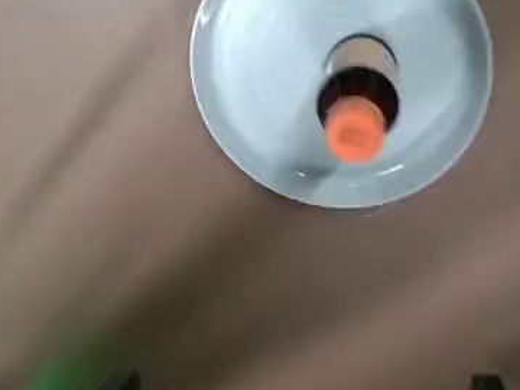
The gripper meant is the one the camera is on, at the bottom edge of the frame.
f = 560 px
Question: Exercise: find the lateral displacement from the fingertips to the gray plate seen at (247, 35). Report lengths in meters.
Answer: 0.051 m left

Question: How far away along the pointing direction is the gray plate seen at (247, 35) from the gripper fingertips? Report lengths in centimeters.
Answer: 20.2 cm

